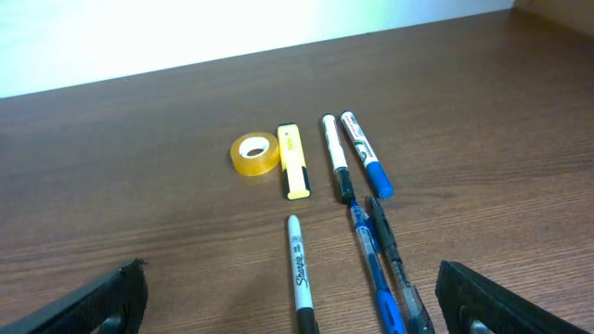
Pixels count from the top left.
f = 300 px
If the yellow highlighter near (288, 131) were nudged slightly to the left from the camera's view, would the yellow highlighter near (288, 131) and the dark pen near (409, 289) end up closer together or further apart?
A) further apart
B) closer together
A) further apart
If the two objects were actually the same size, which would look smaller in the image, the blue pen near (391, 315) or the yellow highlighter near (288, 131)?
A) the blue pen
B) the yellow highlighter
B) the yellow highlighter
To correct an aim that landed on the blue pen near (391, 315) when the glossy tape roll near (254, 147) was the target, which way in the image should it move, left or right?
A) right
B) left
B) left
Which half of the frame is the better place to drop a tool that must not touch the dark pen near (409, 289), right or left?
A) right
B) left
B) left
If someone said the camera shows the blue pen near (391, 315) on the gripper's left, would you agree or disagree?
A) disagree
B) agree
A) disagree
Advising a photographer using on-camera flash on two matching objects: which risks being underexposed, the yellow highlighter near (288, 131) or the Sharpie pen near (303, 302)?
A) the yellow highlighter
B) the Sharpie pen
A) the yellow highlighter
